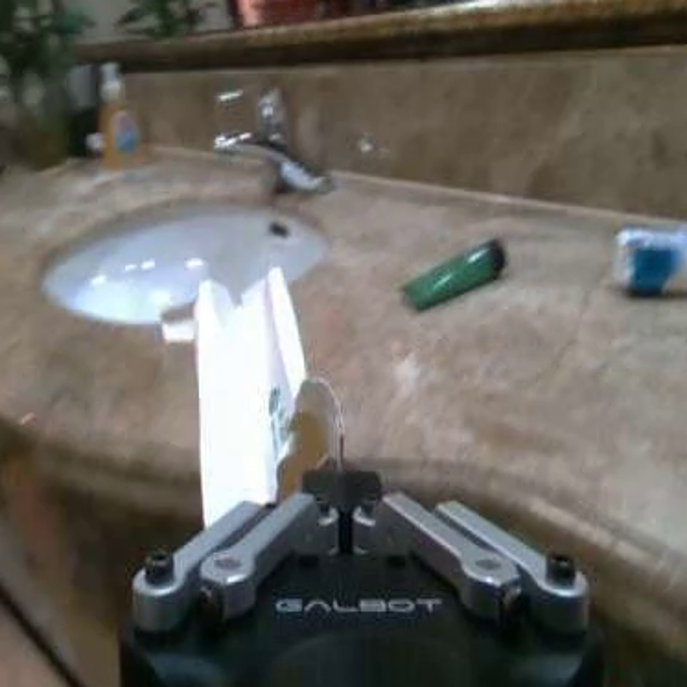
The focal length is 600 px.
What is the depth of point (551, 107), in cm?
66.7
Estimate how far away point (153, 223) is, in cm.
97.4
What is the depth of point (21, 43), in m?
1.446
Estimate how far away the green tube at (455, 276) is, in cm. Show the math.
True size ≈ 10.0 cm
Edges: (405, 299), (503, 255)
Size in pixels = √((503 − 405)² + (299 − 255)²) = 107 px
Depth = focal length × true size ÷ size in pixels = 600 × 10.0 ÷ 107 = 56.1 cm
